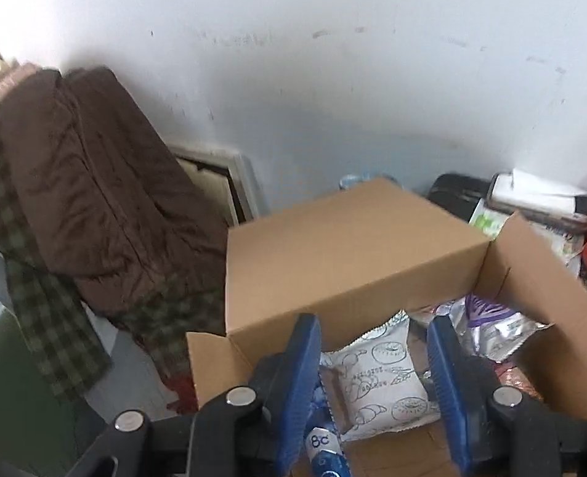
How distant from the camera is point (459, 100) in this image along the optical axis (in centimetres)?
44.6

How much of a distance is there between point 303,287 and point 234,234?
0.195 metres

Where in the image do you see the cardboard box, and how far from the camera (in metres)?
[360,253], 0.326 metres

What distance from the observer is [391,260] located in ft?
0.976

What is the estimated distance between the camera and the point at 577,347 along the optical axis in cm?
20.7

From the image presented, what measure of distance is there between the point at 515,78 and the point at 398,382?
381mm

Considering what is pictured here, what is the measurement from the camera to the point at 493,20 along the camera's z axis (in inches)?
13.59

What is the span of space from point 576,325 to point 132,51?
0.970m

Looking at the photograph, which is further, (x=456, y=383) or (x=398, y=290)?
(x=398, y=290)

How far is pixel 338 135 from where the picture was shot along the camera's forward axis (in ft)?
2.011

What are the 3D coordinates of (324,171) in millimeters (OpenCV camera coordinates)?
(57, -124, 690)

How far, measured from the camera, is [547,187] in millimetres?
411

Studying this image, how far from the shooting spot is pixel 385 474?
0.252 metres

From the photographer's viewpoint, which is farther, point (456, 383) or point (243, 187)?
point (243, 187)

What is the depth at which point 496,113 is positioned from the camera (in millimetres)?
424

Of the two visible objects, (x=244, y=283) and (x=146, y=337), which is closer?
(x=244, y=283)

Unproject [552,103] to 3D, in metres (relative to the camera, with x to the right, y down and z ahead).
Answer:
(0.313, -0.170, 0.366)

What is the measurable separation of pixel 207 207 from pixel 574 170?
696 mm
